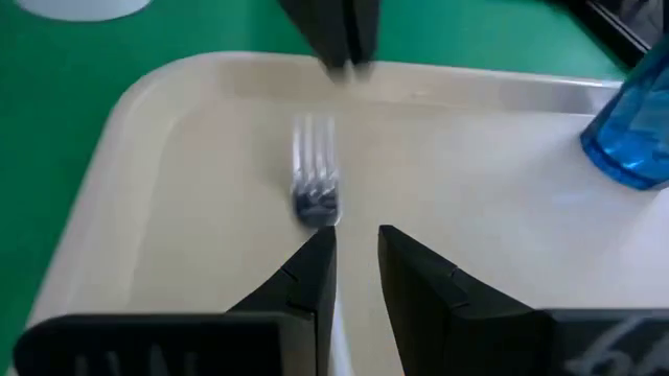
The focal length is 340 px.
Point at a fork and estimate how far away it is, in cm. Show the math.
Pixel: (315, 191)
Edges: (292, 172), (337, 169)
Apparent span = sqrt((337 - 292)**2 + (172 - 169)**2) = 45 px
Real span ~ 2.7 cm
Distance = focal length * real span / apparent span = 340 * 2.7 / 45 = 20.4 cm
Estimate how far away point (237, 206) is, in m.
0.178
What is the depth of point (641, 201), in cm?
22.4
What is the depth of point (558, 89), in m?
0.267
